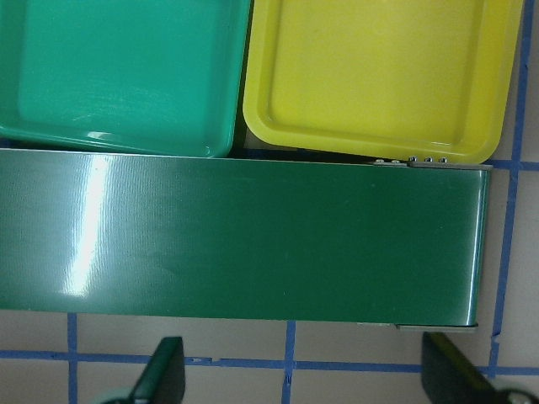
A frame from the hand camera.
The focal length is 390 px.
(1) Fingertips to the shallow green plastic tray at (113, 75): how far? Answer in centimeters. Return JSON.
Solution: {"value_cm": 36.0}
